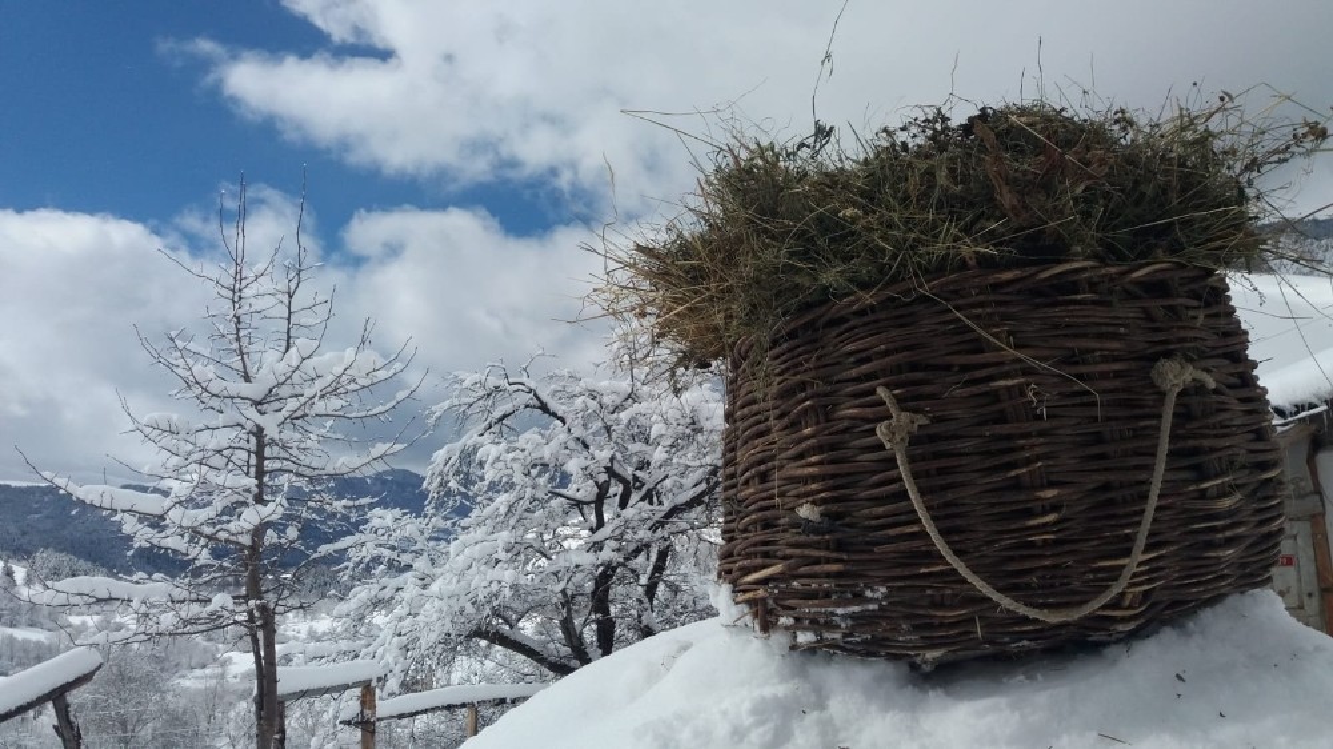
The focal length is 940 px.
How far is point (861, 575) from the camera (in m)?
0.96
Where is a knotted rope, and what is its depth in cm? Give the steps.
Pixel: (912, 421)
Endpoints: (917, 515), (1165, 464)
Size in the image = √((1165 - 917)² + (515 - 464)²) = 253 px
Physical size ≈ 25.0 cm
Distance from the camera = focal length · physical size / size in the image = 940 · 25.0 / 253 = 92.9 cm
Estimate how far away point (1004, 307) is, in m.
0.94
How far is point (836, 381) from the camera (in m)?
0.99
